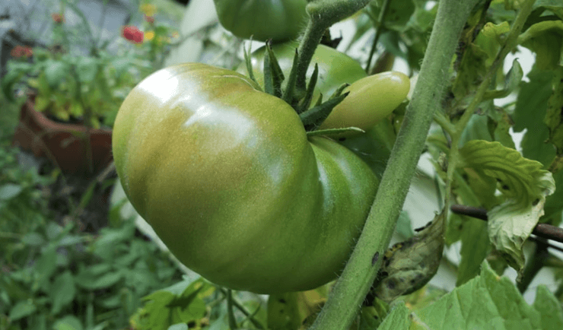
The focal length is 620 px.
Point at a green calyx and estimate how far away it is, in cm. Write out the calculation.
Pixel: (293, 93)
Edge pixels: (244, 49), (360, 130)
Apparent size = √((360 - 244)² + (130 - 49)²) = 141 px
Physical size ≈ 5.4 cm
Distance from the camera = focal length · physical size / apparent size = 620 · 5.4 / 141 = 23.7 cm
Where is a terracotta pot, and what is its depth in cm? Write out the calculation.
Pixel: (63, 142)
Edge pixels: (18, 124), (110, 161)
Apparent size = √((110 - 18)² + (161 - 124)²) = 99 px
Physical size ≈ 18.1 cm
Distance from the camera = focal length · physical size / apparent size = 620 · 18.1 / 99 = 113.4 cm
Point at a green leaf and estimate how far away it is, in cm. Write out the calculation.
Pixel: (516, 193)
Edge pixels: (497, 143), (520, 271)
Apparent size = √((520 - 497)² + (271 - 143)²) = 130 px
Physical size ≈ 5.1 cm
Distance from the camera = focal length · physical size / apparent size = 620 · 5.1 / 130 = 24.3 cm
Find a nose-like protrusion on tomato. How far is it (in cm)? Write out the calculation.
Pixel: (369, 101)
Edge pixels: (319, 128), (408, 77)
Apparent size = √((408 - 319)² + (128 - 77)²) = 103 px
Physical size ≈ 3.9 cm
Distance from the camera = focal length · physical size / apparent size = 620 · 3.9 / 103 = 23.5 cm
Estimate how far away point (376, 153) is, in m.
0.264
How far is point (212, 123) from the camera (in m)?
0.210
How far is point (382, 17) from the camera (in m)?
0.365
